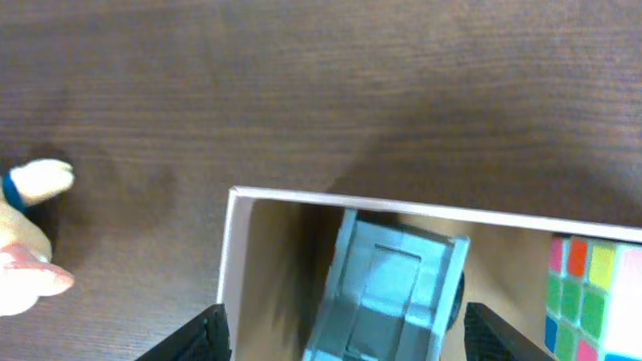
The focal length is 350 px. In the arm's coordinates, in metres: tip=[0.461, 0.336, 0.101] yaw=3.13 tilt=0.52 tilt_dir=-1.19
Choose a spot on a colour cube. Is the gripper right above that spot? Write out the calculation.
Colour cube: pixel (616, 321)
Spot straight below the gripper: (359, 291)
Gap right in the picture: about 0.090 m
Gap up in the picture: about -0.008 m
Picture right, in the arm's axes = (cos(yaw), sin(yaw)) = (cos(3.13), sin(3.13)) = (-1.000, 0.012)
Picture up, in the arm's axes = (-sin(yaw), cos(yaw)) = (-0.012, -1.000)
Move = gap right * picture right + gap up * picture up = 0.090 * (-1.000, 0.012) + (-0.008) * (-0.012, -1.000) = (-0.090, 0.009) m
New position = tip + move = (0.461, 0.336) + (-0.090, 0.009) = (0.371, 0.345) m
Length of the move = sqrt((-0.090)^2 + 0.009^2) = 0.090 m
Lined up (within 0.02 m)? 0.090 >= 0.02, so no
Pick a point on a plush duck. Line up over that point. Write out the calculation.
Plush duck: pixel (27, 277)
Spot straight below the gripper: (359, 291)
Gap right in the picture: about -0.181 m
Gap up in the picture: about -0.005 m (measured parallel to the ground, though from here the point appears above the landing spot)
Picture right, in the arm's axes = (cos(yaw), sin(yaw)) = (cos(3.13), sin(3.13)) = (-1.000, 0.012)
Picture up, in the arm's axes = (-sin(yaw), cos(yaw)) = (-0.012, -1.000)
Move = gap right * picture right + gap up * picture up = -0.181 * (-1.000, 0.012) + (-0.005) * (-0.012, -1.000) = (0.181, 0.003) m
New position = tip + move = (0.461, 0.336) + (0.181, 0.003) = (0.642, 0.339) m
Length of the move = sqrt(0.181^2 + 0.003^2) = 0.181 m
Lined up to begin with (within 0.02 m)? 0.181 >= 0.02, so no
